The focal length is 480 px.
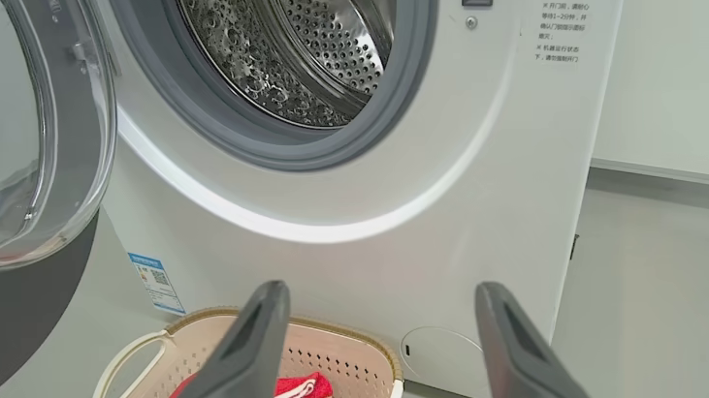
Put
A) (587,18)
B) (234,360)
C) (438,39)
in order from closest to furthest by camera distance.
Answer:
(234,360) < (587,18) < (438,39)

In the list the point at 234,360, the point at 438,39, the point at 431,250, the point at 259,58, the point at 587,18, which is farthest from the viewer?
the point at 259,58

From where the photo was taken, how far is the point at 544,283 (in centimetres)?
41.2

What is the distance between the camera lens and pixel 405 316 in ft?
1.656

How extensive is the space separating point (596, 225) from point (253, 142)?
2.168 ft

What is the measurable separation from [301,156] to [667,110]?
695 millimetres

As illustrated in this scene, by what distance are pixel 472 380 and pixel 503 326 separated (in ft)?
1.564

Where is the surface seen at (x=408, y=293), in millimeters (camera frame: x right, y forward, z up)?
(56, 486, -98)

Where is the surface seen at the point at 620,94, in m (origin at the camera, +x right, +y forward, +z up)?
(0.464, 0.844, 0.182)

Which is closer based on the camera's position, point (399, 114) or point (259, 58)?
point (399, 114)

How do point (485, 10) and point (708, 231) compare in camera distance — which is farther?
point (708, 231)

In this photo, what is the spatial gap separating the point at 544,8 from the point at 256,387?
308mm

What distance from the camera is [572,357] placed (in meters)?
0.612

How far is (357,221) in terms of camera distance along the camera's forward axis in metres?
0.484

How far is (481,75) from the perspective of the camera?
1.194 ft

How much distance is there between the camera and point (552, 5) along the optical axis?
0.307 meters

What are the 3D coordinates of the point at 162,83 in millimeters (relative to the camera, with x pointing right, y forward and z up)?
(-195, 501, 116)

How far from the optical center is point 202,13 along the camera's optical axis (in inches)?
26.32

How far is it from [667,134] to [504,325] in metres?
0.927

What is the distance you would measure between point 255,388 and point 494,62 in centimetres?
32.8

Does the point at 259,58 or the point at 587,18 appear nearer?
the point at 587,18

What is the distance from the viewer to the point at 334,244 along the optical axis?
0.490 m

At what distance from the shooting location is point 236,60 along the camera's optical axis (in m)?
0.708
